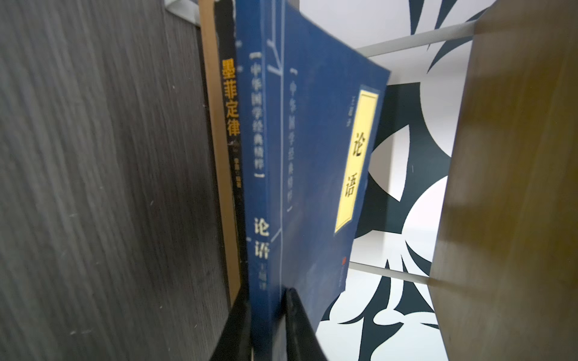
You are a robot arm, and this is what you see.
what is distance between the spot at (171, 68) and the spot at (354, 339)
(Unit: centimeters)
about 56.5 cm
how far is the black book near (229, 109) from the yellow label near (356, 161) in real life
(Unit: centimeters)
about 9.4 cm
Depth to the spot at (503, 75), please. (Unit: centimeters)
about 14.7 cm
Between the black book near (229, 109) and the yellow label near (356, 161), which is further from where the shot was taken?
the yellow label
